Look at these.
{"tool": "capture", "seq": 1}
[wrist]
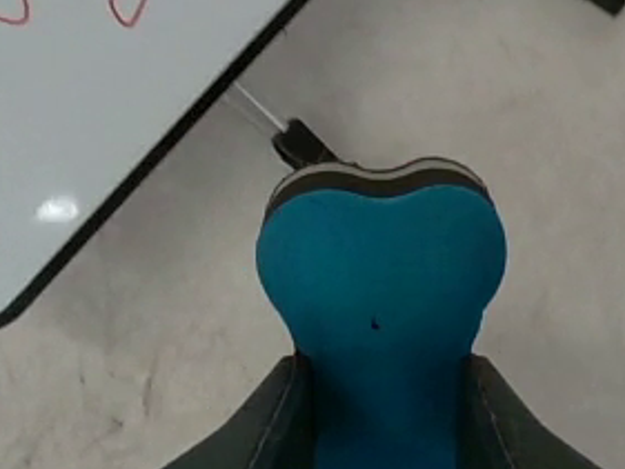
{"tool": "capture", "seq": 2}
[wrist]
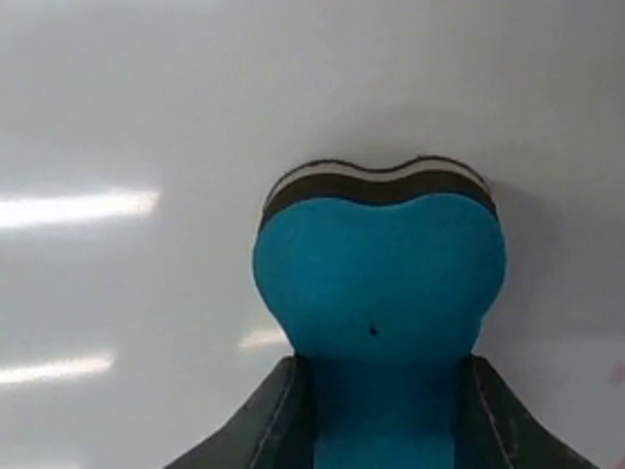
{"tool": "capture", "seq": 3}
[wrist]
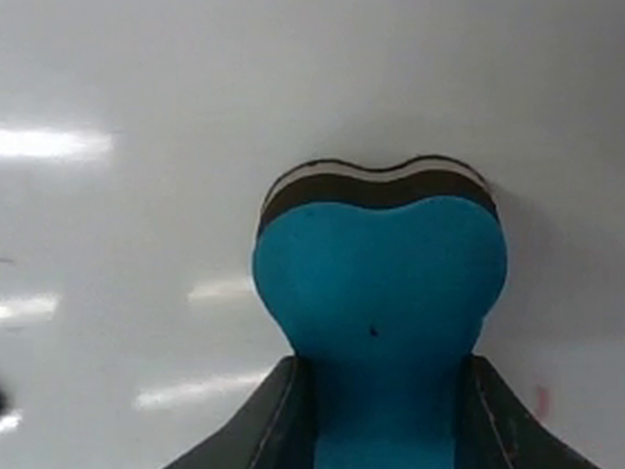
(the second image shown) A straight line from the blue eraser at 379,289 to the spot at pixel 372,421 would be 1.1 in long.
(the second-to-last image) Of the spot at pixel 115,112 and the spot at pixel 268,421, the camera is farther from the spot at pixel 115,112.
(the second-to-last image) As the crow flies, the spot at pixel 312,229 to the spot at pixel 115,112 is 1.8 in.
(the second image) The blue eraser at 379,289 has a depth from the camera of 5.4 in.
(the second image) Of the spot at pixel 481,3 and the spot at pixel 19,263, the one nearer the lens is the spot at pixel 481,3.
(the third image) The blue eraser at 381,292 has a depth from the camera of 5.5 in.
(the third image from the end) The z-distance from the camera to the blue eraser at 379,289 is 5.4 in.
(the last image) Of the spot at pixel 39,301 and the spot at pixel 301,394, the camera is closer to the spot at pixel 301,394.
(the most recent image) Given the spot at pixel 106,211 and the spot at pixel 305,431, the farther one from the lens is the spot at pixel 106,211.
